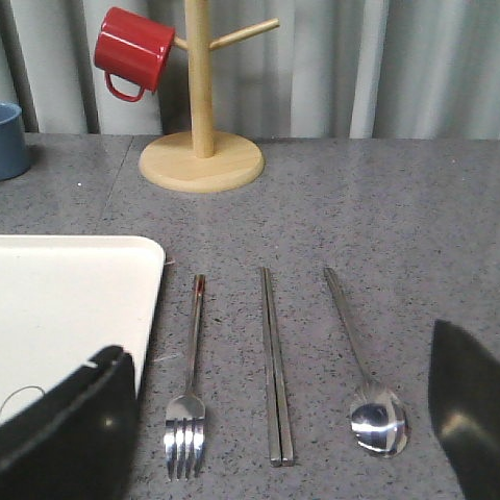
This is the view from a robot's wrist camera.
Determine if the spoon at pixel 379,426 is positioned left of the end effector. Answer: no
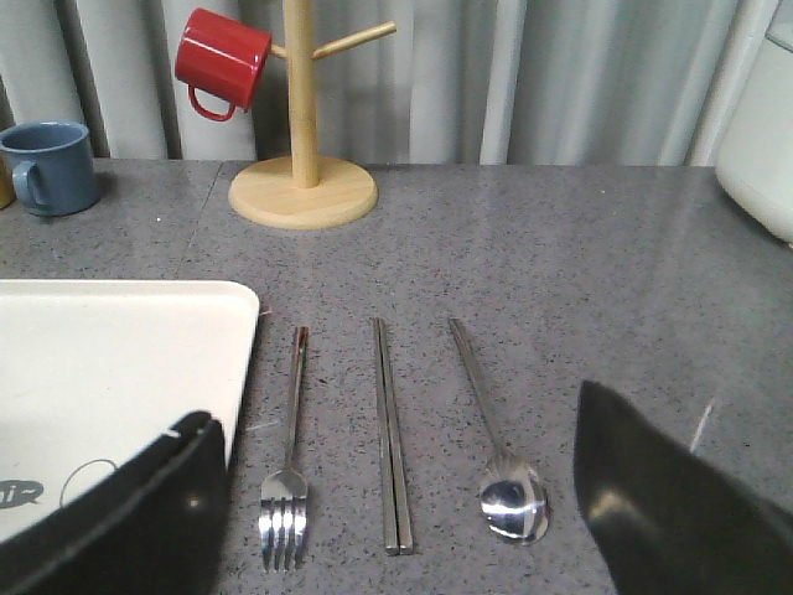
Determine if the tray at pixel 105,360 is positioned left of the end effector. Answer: yes
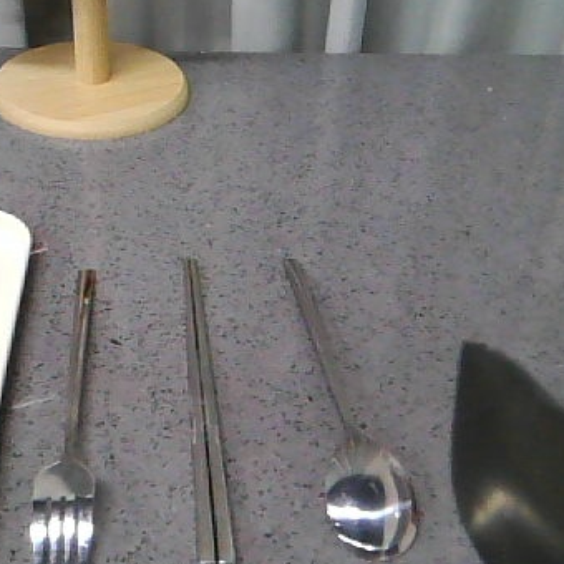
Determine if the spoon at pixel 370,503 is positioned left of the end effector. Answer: no
